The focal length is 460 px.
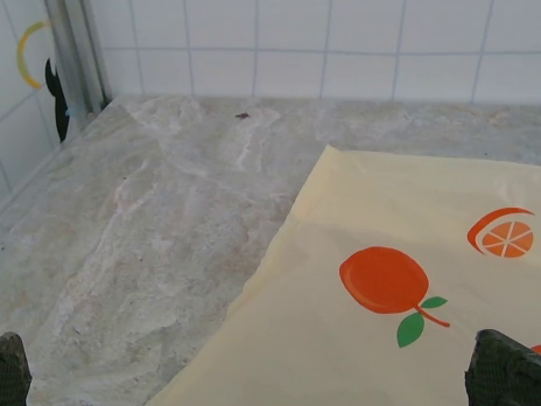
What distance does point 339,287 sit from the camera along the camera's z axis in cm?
25.9

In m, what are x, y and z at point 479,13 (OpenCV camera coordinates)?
(0.195, -0.177, 0.436)

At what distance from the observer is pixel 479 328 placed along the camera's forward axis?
0.235 metres

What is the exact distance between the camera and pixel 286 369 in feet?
0.716

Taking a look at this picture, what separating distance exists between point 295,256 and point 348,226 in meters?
0.043

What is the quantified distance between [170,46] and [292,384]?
15.51 inches

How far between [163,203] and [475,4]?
341 millimetres

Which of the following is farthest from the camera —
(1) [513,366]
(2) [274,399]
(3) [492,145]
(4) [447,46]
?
(4) [447,46]

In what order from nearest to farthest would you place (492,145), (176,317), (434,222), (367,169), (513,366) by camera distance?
(513,366)
(176,317)
(434,222)
(367,169)
(492,145)

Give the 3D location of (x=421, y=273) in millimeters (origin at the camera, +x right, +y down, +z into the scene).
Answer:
(86, 40, 266)

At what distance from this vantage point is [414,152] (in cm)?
37.5

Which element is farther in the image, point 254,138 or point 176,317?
point 254,138

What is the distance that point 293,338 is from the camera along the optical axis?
0.232m

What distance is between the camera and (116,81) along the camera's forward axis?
0.520 metres

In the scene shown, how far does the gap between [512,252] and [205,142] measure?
247mm

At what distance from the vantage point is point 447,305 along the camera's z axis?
248 mm

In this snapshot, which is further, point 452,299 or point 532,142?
point 532,142

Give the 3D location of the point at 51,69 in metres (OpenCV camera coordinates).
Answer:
(-0.231, -0.141, 0.466)

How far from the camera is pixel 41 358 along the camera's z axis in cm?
22.3

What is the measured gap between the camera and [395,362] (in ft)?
0.723

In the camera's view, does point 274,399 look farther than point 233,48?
No

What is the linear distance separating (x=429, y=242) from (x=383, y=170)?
0.081 m

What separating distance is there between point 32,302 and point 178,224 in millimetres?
102
